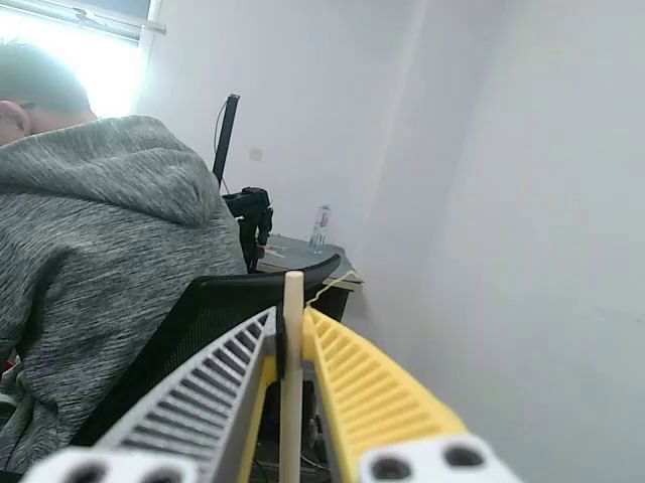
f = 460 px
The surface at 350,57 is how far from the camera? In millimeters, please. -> Approx. 1926 millimeters
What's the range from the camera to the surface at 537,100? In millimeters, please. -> Approx. 1192 millimeters
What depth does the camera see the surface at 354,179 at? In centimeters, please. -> Approx. 202.5 centimeters
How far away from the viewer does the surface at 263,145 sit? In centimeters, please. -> Approx. 196.0 centimeters
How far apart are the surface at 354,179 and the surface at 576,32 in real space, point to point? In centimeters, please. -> Approx. 105.3 centimeters
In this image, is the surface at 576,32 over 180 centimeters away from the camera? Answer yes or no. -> No
